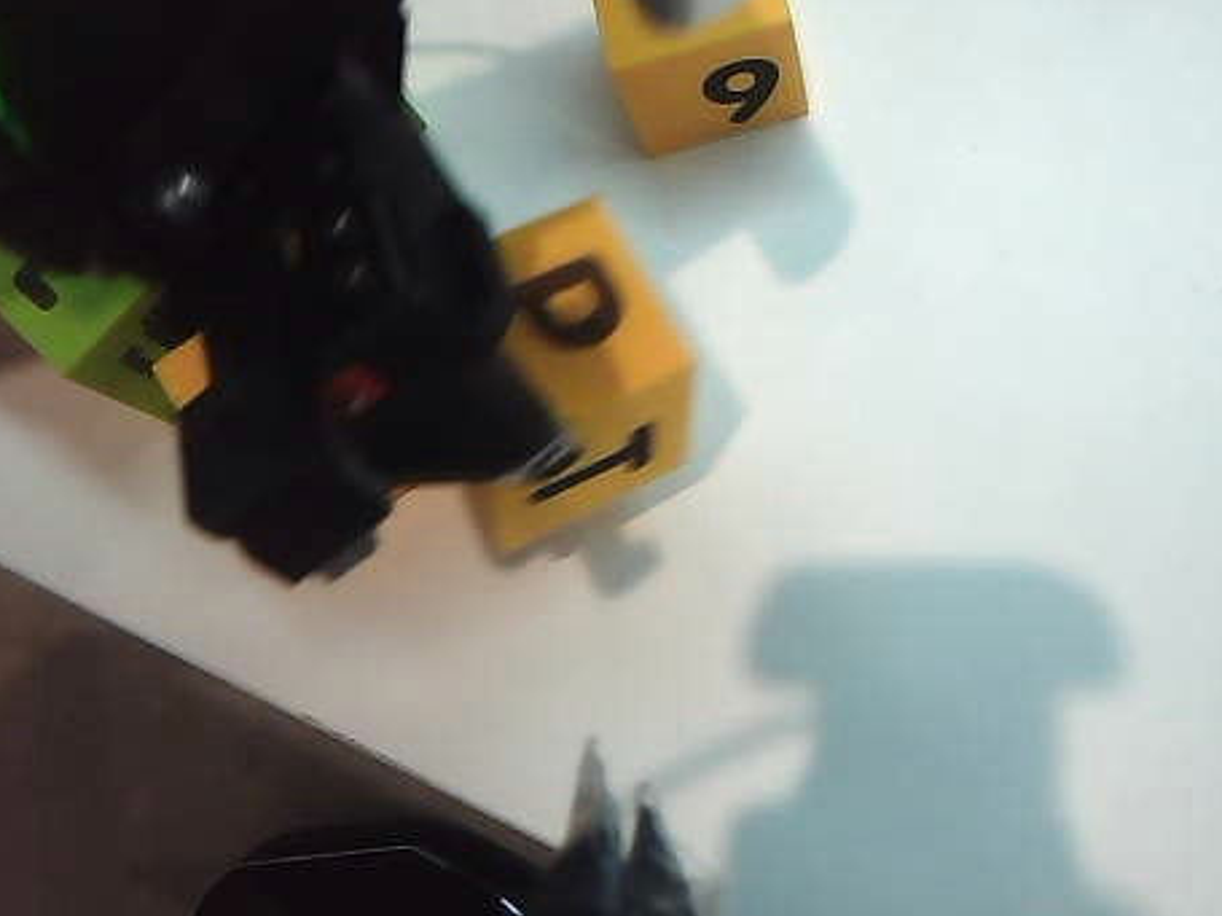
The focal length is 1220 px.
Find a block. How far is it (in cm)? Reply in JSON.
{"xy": [592, 337], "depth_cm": 26.0}
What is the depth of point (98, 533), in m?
0.357
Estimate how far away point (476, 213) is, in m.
0.180
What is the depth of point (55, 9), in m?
0.159
